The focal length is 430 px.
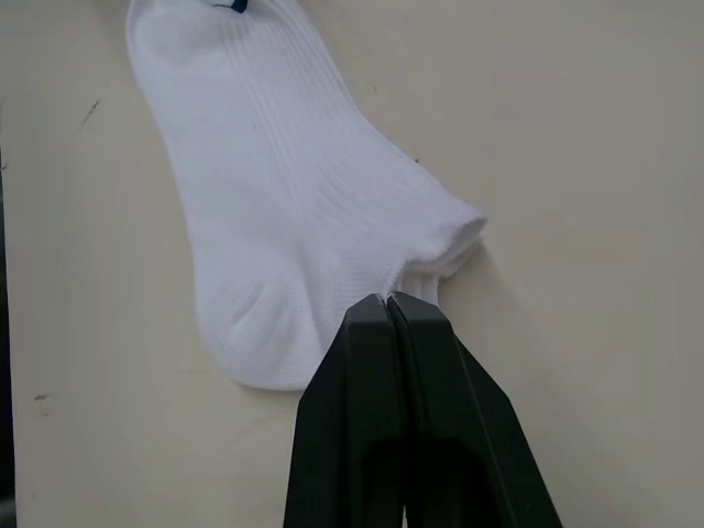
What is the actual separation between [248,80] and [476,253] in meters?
0.12

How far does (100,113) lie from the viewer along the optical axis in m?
0.20

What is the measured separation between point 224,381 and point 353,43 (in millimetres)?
159

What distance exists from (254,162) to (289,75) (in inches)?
1.99

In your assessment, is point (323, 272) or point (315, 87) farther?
point (315, 87)

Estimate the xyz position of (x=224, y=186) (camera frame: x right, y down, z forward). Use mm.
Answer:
(-46, -28, 157)

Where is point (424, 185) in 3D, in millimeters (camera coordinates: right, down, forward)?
(24, -25, 142)

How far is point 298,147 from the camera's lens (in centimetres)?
15.9

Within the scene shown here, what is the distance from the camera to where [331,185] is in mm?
147

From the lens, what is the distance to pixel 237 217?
0.496 feet

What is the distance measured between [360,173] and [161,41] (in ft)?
0.42

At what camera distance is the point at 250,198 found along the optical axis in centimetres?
15.2

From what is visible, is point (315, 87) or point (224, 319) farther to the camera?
point (315, 87)

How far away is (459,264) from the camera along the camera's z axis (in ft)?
0.46

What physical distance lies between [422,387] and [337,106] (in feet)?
0.47

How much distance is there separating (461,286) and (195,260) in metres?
0.09

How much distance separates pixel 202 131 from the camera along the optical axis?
177 millimetres

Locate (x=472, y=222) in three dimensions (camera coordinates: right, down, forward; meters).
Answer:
(0.036, -0.012, 0.127)

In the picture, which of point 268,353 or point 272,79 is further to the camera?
point 272,79

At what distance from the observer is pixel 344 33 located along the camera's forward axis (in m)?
0.20

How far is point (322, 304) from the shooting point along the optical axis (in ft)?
0.40
